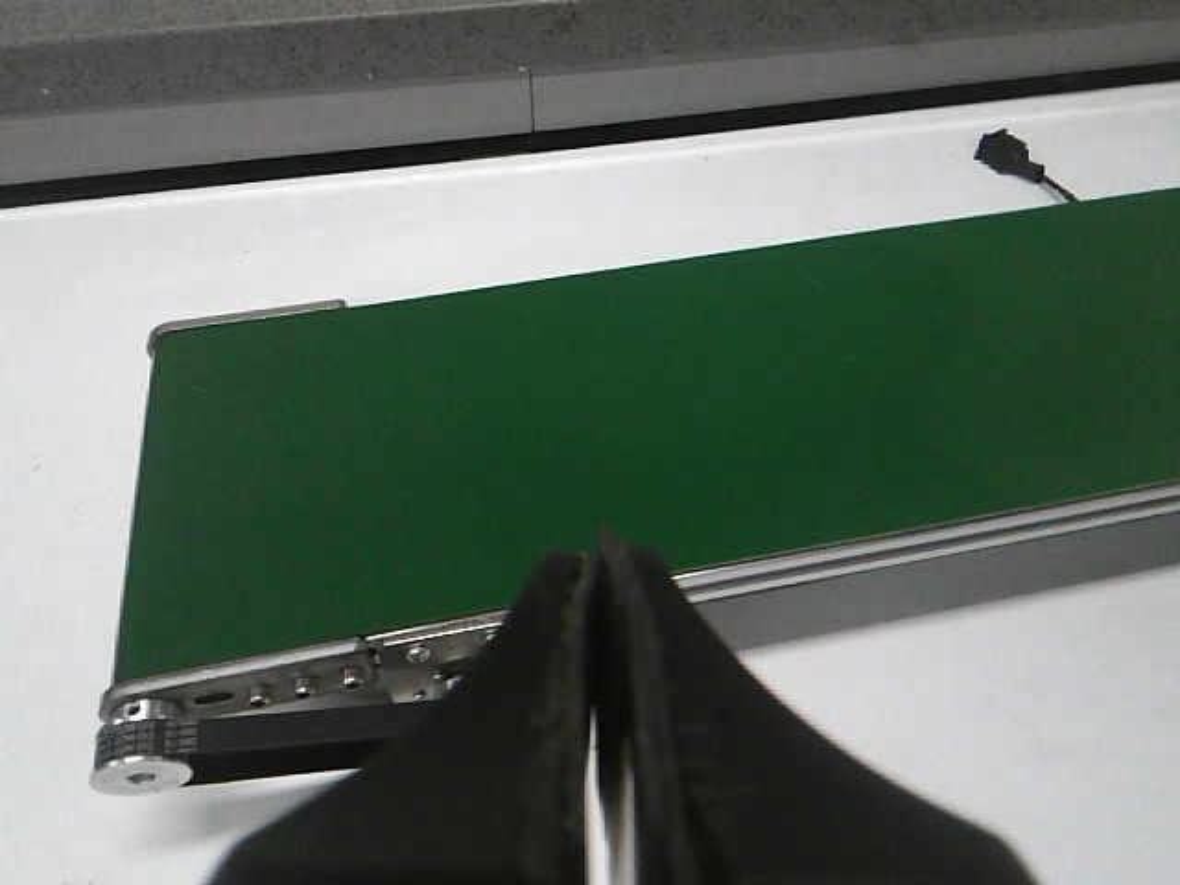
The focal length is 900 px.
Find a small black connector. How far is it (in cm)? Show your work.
Position in the image: (1002, 152)
Opposite edges: (980, 138), (1072, 193)
Span in the image = √((1072 − 980)² + (193 − 138)²) = 107 px
Physical span ≈ 6.1 cm
Depth = focal length × physical span ÷ span in the image = 900 × 6.1 ÷ 107 = 51.3 cm
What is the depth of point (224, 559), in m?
0.306
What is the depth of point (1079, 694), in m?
0.347
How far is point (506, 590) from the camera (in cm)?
30.0
